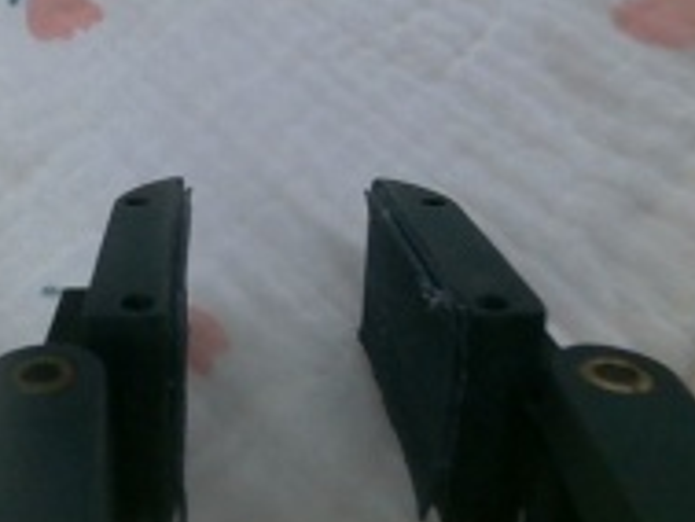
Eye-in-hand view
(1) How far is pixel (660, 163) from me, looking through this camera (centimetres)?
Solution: 13.0
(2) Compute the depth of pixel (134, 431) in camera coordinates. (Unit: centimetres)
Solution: 7.4
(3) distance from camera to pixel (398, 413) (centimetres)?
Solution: 8.8
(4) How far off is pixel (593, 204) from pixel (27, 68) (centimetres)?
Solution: 10.3
